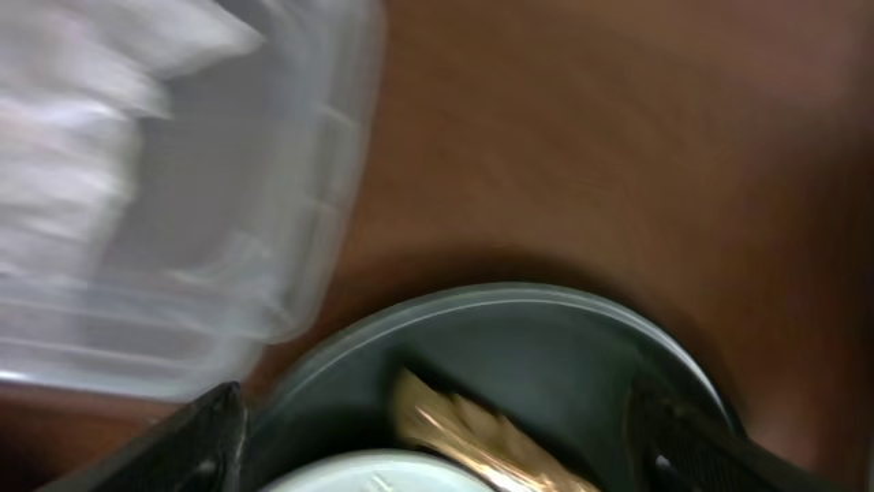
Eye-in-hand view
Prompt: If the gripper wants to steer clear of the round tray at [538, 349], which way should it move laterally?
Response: Left

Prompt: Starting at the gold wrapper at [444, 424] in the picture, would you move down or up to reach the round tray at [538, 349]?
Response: Up

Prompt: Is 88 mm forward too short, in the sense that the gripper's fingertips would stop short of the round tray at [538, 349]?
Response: Yes

